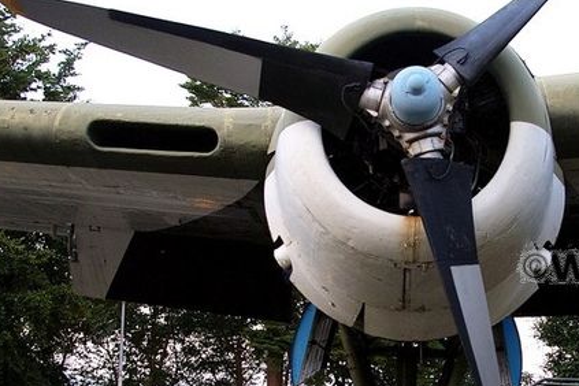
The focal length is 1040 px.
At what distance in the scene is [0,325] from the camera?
27.1m

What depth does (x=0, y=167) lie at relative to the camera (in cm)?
888

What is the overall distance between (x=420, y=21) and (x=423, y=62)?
299 mm

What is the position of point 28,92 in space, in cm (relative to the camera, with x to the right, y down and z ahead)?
(-732, -280, 3059)

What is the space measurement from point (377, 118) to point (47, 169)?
330cm

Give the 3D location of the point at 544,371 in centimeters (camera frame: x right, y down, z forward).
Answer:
(915, 642, 3637)

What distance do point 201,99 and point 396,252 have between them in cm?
2799

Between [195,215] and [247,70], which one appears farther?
[195,215]

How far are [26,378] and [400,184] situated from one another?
2405 cm

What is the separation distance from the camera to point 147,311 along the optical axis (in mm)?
33226

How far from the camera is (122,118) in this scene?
26.4ft

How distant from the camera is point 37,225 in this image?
10874mm

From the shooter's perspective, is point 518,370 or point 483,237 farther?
point 518,370

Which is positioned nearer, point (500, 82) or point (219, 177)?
point (500, 82)

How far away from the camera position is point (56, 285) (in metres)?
29.1

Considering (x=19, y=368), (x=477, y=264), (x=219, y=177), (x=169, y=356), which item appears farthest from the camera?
(x=169, y=356)

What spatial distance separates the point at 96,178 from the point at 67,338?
82.3 ft

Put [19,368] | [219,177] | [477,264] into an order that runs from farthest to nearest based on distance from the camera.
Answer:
[19,368], [219,177], [477,264]

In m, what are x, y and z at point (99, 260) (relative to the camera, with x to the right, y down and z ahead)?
(-1.92, 0.70, 10.81)

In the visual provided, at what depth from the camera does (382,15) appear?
6.97m

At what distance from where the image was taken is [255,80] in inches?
260

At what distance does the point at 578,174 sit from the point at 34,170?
4.42 meters

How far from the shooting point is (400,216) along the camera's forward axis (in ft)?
20.7
